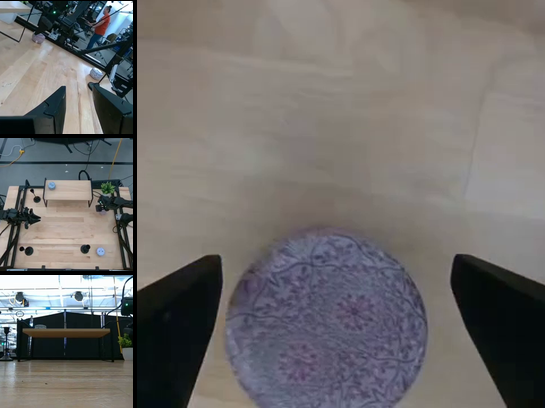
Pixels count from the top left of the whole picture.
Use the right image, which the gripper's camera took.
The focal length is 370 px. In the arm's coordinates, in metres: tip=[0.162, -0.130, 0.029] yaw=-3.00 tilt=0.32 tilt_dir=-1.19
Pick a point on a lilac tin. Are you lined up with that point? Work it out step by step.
Lilac tin: at (325, 308)
Going straight down, the gripper lands at: (334, 263)
Offset right in the picture ≈ -0.002 m
Offset up in the picture ≈ -0.014 m
Picture right, in the arm's axes = (cos(yaw), sin(yaw)) = (cos(-3.00), sin(-3.00)) = (-0.990, -0.141)
Picture up, in the arm's axes = (-sin(yaw), cos(yaw)) = (0.141, -0.990)
Move = offset right * picture right + offset up * picture up = -0.002 * (-0.990, -0.141) + (-0.014) * (0.141, -0.990) = (0.000, 0.014) m
Target = tip + move = (0.162, -0.130) + (0.000, 0.014) = (0.162, -0.116) m
Length of the move = sqrt(0.000^2 + 0.014^2) = 0.014 m
Lined up (within 0.02 m)? 0.014 < 0.02, so yes
